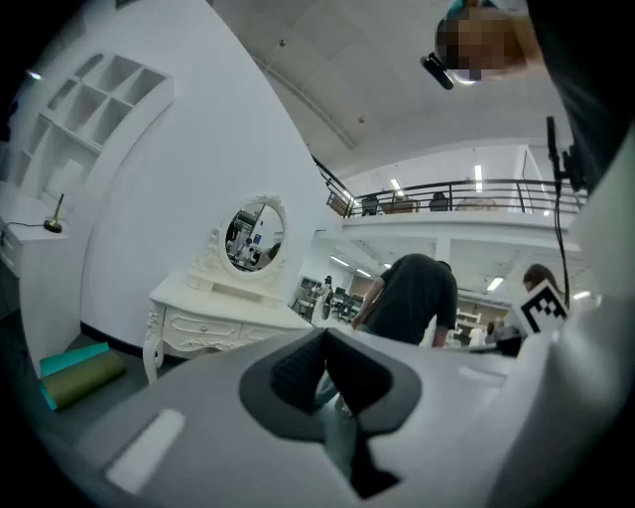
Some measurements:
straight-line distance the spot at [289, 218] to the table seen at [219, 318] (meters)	0.92
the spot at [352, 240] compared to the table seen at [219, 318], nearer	table seen at [219, 318]
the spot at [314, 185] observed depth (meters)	1.39
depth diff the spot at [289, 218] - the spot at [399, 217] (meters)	-1.43
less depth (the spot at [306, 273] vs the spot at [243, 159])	spot at [243, 159]
